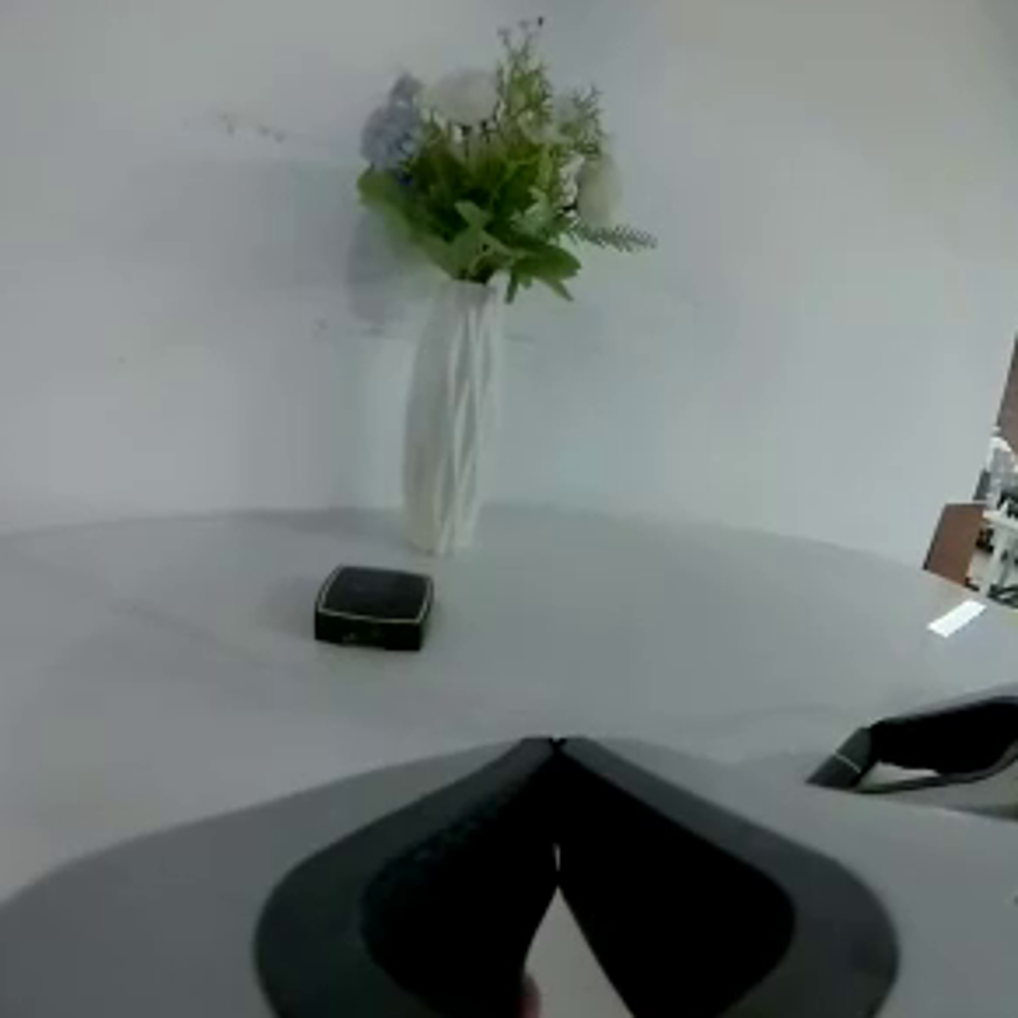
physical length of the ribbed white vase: 0.205 m
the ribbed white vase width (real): 0.064 m
